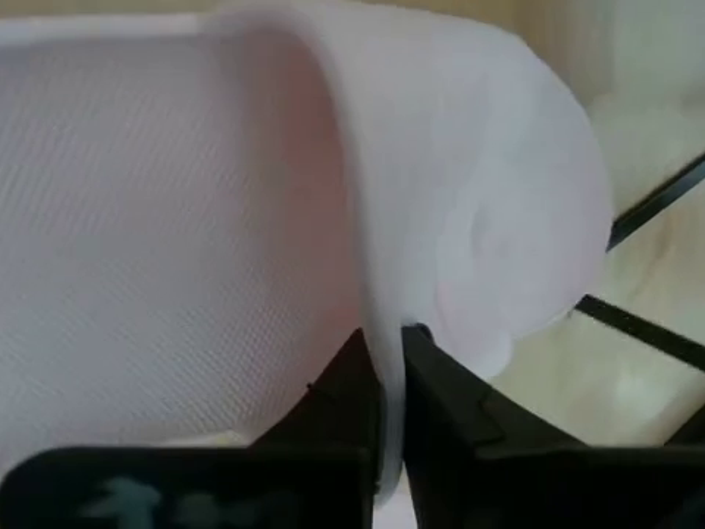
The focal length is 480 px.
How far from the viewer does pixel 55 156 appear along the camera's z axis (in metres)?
0.105

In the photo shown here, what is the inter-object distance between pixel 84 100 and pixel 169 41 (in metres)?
0.024

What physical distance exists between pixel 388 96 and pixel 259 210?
4.5 cm

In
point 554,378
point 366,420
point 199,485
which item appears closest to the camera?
point 199,485

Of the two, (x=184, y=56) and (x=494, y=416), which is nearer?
(x=494, y=416)

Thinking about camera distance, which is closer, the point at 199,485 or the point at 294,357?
the point at 199,485

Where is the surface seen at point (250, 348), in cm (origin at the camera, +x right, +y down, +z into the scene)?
(-2.9, 2.4, 13.5)

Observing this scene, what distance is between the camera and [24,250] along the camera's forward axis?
0.347ft

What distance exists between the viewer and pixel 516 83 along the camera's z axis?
14.3 cm

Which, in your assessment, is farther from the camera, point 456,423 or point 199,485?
point 456,423

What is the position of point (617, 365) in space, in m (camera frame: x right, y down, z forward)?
(0.132, 0.050, 0.240)

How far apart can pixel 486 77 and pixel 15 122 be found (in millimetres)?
119

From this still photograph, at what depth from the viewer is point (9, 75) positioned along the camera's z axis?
3.74 inches

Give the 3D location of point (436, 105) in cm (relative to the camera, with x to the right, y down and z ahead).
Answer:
(2.2, -4.2, 12.7)

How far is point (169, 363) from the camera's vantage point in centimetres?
12.7

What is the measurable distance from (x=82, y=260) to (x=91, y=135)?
3.0 cm

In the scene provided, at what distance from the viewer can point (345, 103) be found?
0.356 feet

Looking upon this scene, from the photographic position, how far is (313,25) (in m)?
0.107

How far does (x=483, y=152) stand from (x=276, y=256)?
7.0cm

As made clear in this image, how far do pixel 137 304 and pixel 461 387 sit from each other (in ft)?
0.286

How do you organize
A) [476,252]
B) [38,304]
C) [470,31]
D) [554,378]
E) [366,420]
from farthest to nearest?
1. [554,378]
2. [476,252]
3. [470,31]
4. [38,304]
5. [366,420]

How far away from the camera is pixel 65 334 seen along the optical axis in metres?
0.114

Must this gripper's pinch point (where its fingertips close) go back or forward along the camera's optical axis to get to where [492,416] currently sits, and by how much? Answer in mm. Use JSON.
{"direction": "back", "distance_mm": 44}

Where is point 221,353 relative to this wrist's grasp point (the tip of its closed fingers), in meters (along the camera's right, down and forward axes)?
(-0.044, 0.006, 0.023)

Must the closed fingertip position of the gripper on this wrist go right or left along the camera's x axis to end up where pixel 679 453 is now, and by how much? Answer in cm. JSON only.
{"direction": "right", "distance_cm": 1.8}

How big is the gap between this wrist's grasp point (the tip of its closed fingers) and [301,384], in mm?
41

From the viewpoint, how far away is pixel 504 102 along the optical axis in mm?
143
